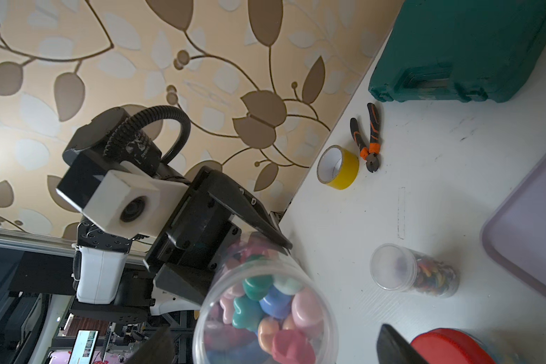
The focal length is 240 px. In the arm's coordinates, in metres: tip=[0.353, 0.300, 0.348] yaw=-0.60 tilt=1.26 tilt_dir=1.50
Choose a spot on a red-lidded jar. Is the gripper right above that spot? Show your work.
Red-lidded jar: pixel (475, 361)
Where the gripper would land: (317, 342)
Offset right in the picture ≈ -0.013 m (measured parallel to the ground, though from here the point appears right of the landing spot)
Offset up in the picture ≈ -0.011 m
Picture right, in the arm's axes = (cos(yaw), sin(yaw)) = (cos(-0.60), sin(-0.60)) = (0.825, -0.565)
Picture up, in the arm's axes = (-sin(yaw), cos(yaw)) = (0.565, 0.825)
Move = offset right × picture right + offset up × picture up = -0.013 × (0.825, -0.565) + (-0.011) × (0.565, 0.825) = (-0.017, -0.002) m
New position = tip + move = (0.353, 0.300) + (-0.017, -0.002) = (0.336, 0.298) m
Length of the move = √((-0.017)² + (-0.002)²) = 0.017 m
Lined up (within 0.02 m)? 0.017 < 0.02, so yes
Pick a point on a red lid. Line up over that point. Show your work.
Red lid: pixel (447, 347)
Where the gripper would land: (317, 342)
Offset right in the picture ≈ -0.031 m (measured parallel to the ground, though from here the point appears right of the landing spot)
Offset up in the picture ≈ -0.002 m
Picture right, in the arm's axes = (cos(yaw), sin(yaw)) = (cos(-0.60), sin(-0.60)) = (0.825, -0.565)
Picture up, in the arm's axes = (-sin(yaw), cos(yaw)) = (0.565, 0.825)
Move = offset right × picture right + offset up × picture up = -0.031 × (0.825, -0.565) + (-0.002) × (0.565, 0.825) = (-0.027, 0.016) m
New position = tip + move = (0.353, 0.300) + (-0.027, 0.016) = (0.326, 0.316) m
Length of the move = √((-0.027)² + 0.016²) = 0.031 m
Lined up before the move (within 0.02 m)? 0.031 ≥ 0.02, so no
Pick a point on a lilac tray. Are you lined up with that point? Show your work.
Lilac tray: pixel (540, 235)
Where the gripper would land: (317, 342)
Offset right in the picture ≈ 0.045 m
Offset up in the picture ≈ 0.104 m
Picture right, in the arm's axes = (cos(yaw), sin(yaw)) = (cos(-0.60), sin(-0.60)) = (0.825, -0.565)
Picture up, in the arm's axes = (-sin(yaw), cos(yaw)) = (0.565, 0.825)
Move = offset right × picture right + offset up × picture up = 0.045 × (0.825, -0.565) + 0.104 × (0.565, 0.825) = (0.096, 0.060) m
New position = tip + move = (0.353, 0.300) + (0.096, 0.060) = (0.449, 0.360) m
Length of the move = √(0.096² + 0.060²) = 0.113 m
Lined up (within 0.02 m)? 0.113 ≥ 0.02, so no
